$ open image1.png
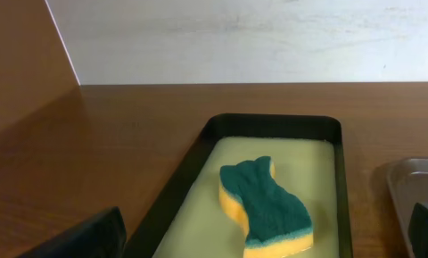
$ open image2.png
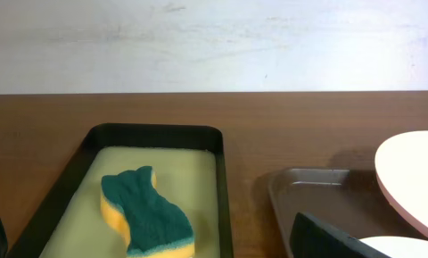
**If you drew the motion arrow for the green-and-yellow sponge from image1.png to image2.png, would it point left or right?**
Left.

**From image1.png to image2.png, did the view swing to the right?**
Yes.

